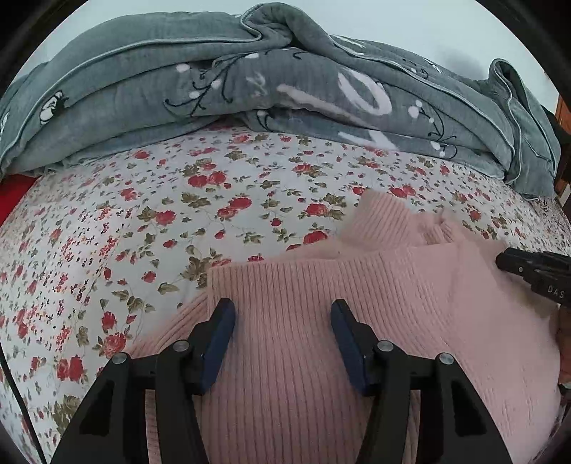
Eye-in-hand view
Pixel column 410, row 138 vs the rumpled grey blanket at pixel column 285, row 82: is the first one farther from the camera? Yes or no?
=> Yes.
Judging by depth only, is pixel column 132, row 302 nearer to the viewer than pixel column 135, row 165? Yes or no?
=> Yes.
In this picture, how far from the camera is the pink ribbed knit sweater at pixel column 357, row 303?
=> 11.7 centimetres.
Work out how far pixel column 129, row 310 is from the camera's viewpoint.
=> 11.7 centimetres.
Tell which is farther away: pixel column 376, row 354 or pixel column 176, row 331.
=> Pixel column 176, row 331.
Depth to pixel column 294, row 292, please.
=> 12.3 centimetres.
